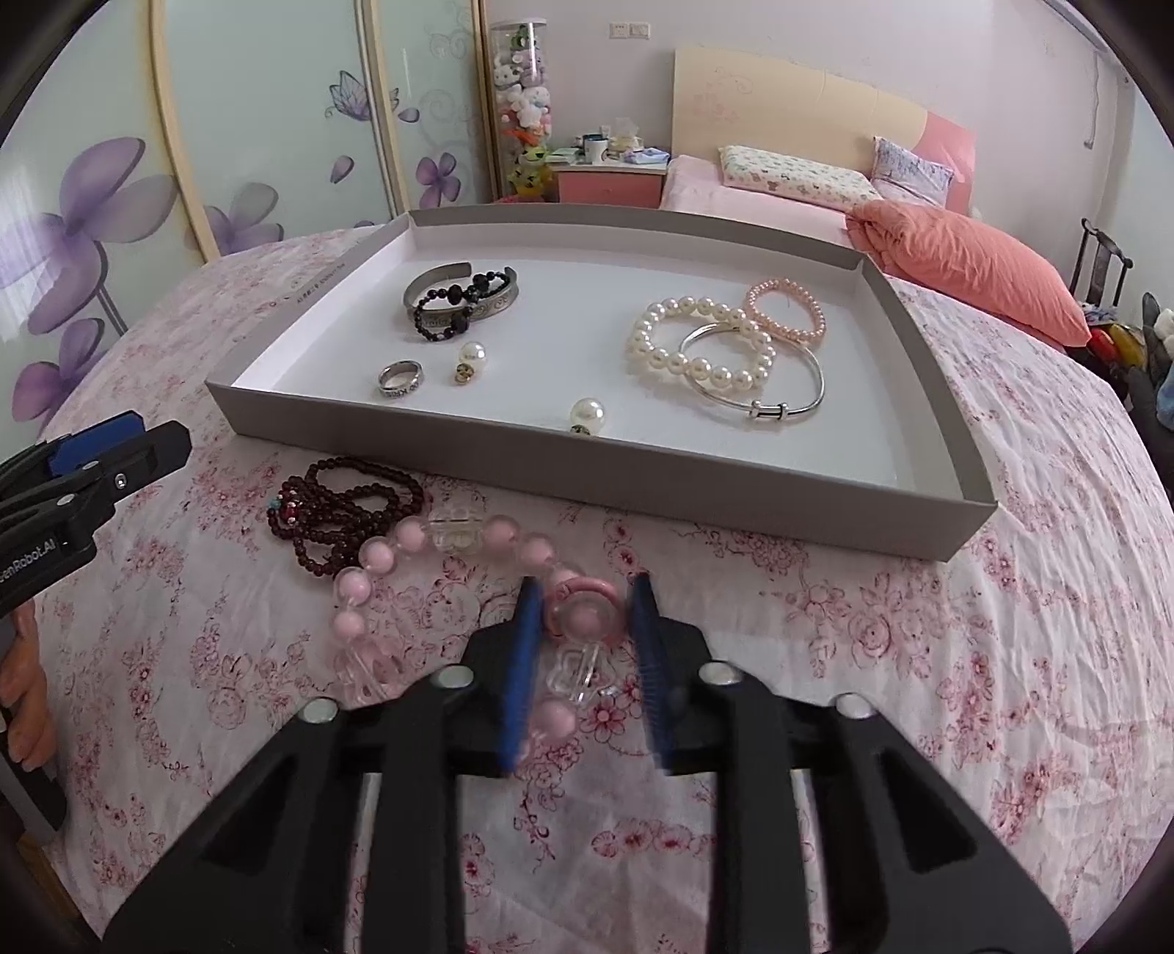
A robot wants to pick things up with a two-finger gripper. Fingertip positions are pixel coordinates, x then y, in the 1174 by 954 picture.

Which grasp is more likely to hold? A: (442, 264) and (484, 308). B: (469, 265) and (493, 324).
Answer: B

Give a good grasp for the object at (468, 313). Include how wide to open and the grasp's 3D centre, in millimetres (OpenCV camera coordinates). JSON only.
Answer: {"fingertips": [[388, 316], [536, 279]], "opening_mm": 87, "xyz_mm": [-70, -102, 235]}

